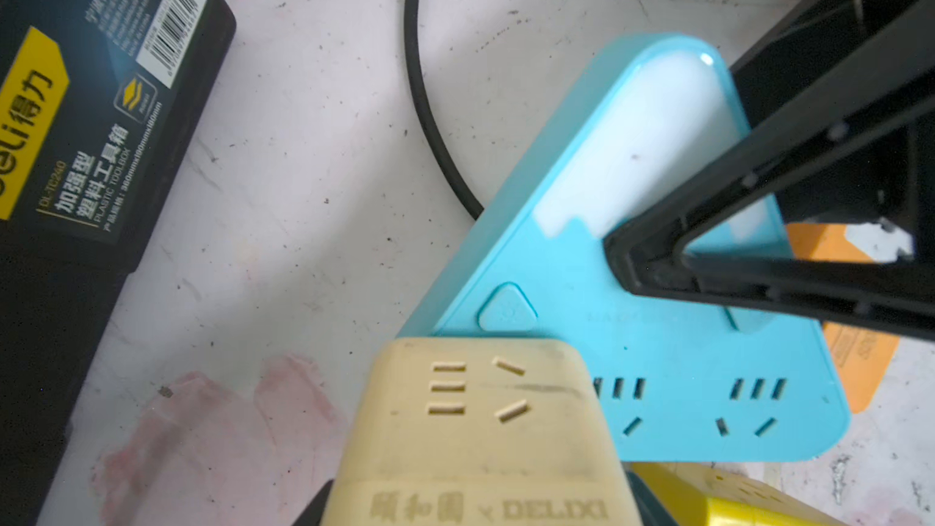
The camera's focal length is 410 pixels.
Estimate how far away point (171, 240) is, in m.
0.197
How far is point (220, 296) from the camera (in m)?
0.195
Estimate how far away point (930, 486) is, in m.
0.198
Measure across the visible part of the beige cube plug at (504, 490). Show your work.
Real size ≈ 5.2 cm
Opposite edges: (331, 490), (629, 490)
Size in the image = 629 - 331 = 298 px
